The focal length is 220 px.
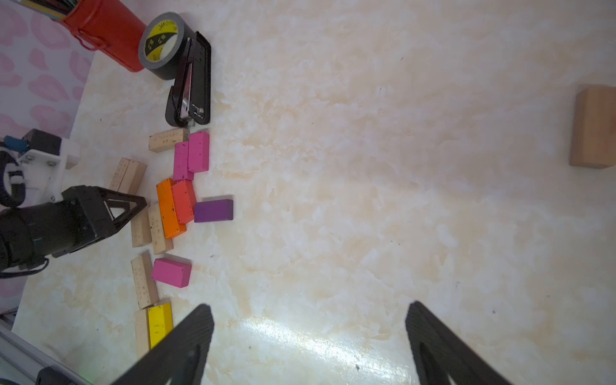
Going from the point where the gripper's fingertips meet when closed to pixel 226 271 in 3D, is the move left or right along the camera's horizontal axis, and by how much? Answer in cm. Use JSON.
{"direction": "left", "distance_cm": 11.7}

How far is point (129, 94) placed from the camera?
1.444 feet

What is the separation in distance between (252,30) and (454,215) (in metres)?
0.409

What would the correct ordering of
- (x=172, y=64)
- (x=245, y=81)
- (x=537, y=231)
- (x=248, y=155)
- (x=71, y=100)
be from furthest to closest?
(x=71, y=100), (x=172, y=64), (x=245, y=81), (x=248, y=155), (x=537, y=231)

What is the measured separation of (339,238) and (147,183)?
354mm

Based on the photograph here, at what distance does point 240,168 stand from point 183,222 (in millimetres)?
121

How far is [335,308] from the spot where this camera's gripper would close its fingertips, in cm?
19.5

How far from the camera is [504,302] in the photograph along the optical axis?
22.3 centimetres

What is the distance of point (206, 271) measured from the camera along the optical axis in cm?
32.7

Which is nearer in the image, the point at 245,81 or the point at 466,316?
the point at 466,316

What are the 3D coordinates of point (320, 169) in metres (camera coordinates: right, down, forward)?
(0.021, -0.031, 0.301)

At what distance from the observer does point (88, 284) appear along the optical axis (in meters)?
0.391

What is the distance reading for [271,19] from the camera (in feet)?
1.199

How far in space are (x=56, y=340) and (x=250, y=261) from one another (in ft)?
1.366

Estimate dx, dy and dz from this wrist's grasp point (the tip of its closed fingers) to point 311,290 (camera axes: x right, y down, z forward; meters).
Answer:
(0.007, 0.067, 0.184)

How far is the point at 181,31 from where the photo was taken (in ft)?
1.240

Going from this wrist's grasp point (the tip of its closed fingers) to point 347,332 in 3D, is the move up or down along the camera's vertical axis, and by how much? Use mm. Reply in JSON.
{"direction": "down", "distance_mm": 106}

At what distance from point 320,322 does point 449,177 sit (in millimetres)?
226

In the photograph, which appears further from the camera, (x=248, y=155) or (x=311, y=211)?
(x=248, y=155)

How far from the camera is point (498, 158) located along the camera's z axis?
0.243 metres

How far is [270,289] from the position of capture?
0.295 m

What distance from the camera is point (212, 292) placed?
12.55 inches

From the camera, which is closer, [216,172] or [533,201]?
[533,201]

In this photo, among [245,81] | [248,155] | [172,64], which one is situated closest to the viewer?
[248,155]

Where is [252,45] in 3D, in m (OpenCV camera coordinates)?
(-0.089, -0.234, 0.368)

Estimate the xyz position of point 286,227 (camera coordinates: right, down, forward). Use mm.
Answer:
(-27, 45, 302)

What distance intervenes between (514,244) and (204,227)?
0.396 meters
